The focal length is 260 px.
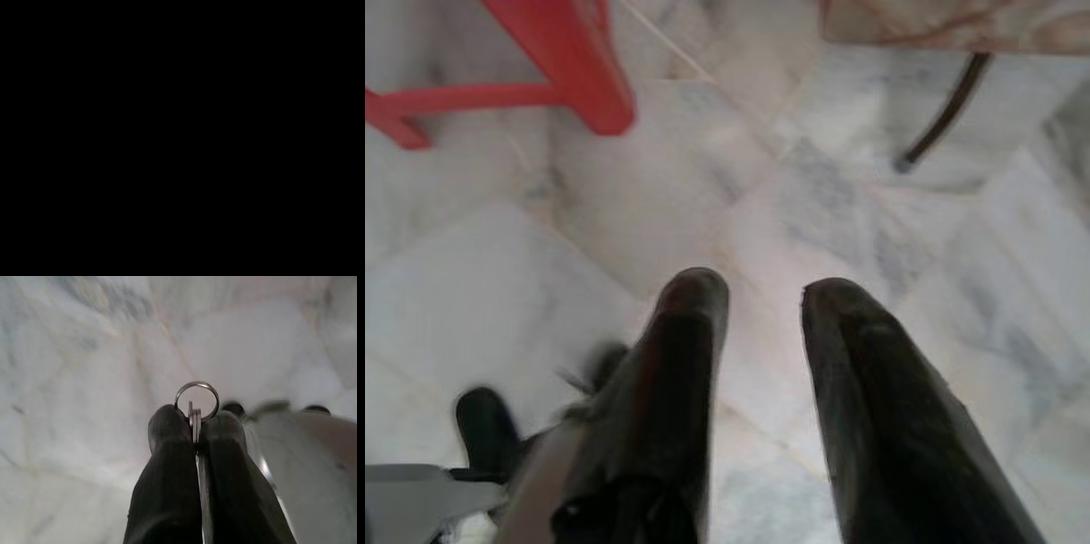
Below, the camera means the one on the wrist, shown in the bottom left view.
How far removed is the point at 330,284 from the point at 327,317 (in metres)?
0.08

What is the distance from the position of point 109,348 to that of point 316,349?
19.87 inches

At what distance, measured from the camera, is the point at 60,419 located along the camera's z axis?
0.66 meters

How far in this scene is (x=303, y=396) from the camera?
62.2cm

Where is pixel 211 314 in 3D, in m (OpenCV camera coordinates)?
(0.080, -0.229, 0.610)

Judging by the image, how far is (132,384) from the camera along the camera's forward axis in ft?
2.09

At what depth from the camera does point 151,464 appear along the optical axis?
0.07m

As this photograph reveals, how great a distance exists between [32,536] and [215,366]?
69.3 cm

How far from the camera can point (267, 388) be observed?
622 mm

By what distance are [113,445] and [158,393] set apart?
0.18 meters

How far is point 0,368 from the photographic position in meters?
0.65

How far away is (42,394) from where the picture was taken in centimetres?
65.4

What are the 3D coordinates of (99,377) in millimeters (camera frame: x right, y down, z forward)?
(-201, -83, 640)

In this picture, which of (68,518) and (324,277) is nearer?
(324,277)

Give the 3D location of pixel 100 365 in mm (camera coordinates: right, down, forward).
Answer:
(-196, -112, 636)

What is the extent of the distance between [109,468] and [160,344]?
0.35m

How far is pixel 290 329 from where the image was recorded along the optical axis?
0.61m

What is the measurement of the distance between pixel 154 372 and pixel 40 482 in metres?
0.43

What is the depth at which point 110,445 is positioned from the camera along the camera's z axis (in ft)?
2.17
